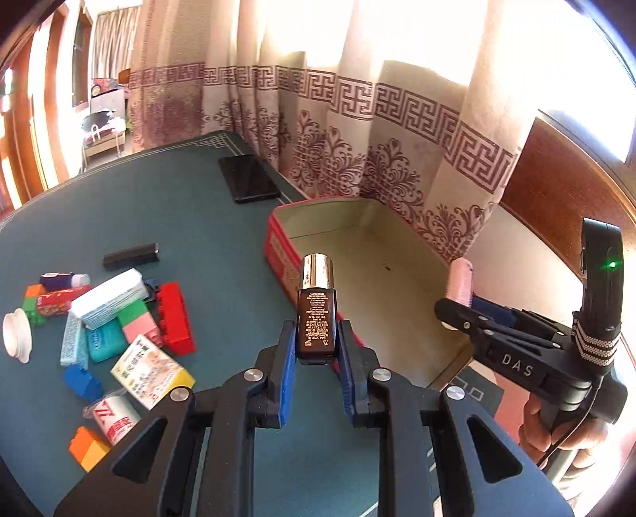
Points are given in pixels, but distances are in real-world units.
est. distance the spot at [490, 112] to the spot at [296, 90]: 33.5 cm.
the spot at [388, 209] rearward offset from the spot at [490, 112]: 18.7 cm.
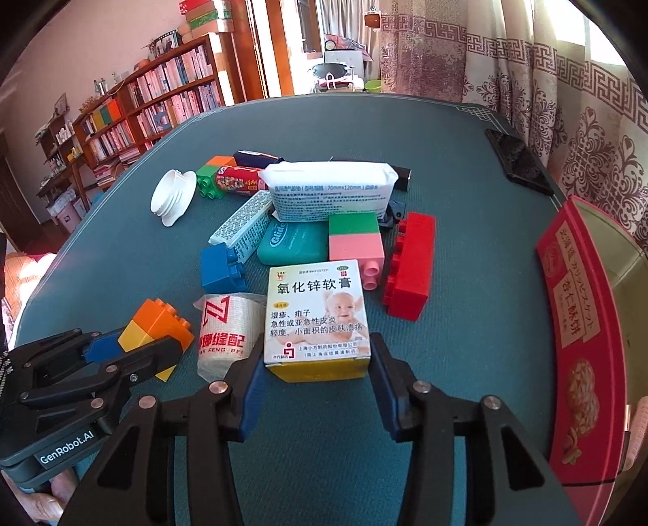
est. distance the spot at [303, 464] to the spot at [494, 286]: 16.8 cm.
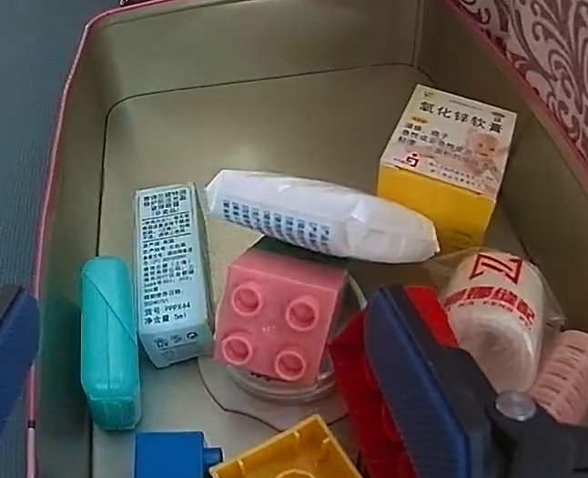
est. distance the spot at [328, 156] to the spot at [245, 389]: 12.3 cm.
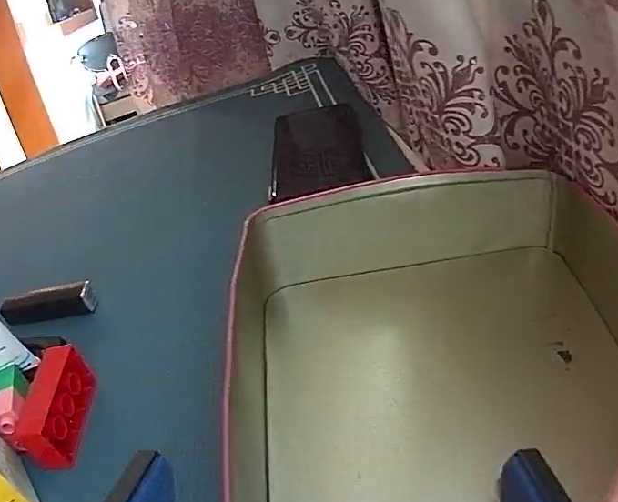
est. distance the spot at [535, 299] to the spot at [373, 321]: 8.8 cm.
